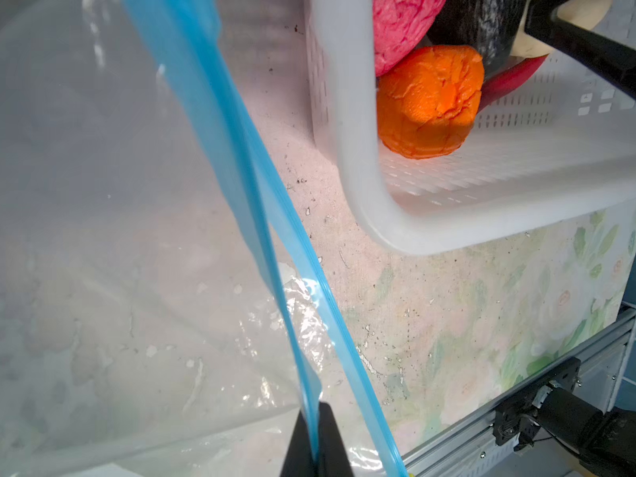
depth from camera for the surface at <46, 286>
Somewhere near 13.7 cm.
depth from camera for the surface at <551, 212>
Somewhere near 13.1 cm.
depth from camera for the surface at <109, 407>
Somewhere near 15.9 cm.
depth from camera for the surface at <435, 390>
Somewhere near 30.1 cm.
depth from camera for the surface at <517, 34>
Somewhere near 16.2 cm.
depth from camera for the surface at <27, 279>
Somewhere near 13.3 cm.
